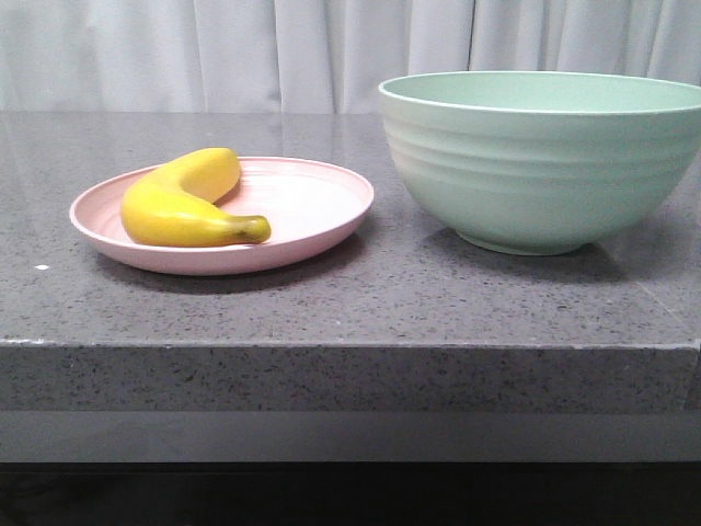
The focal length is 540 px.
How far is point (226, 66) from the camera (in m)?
0.809
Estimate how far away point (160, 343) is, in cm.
25.3
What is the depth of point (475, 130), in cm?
27.0
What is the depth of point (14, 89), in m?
0.829
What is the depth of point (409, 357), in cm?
25.3
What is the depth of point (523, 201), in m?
0.280
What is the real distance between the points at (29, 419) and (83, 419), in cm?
3.0
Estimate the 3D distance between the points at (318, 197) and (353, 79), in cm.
44.5
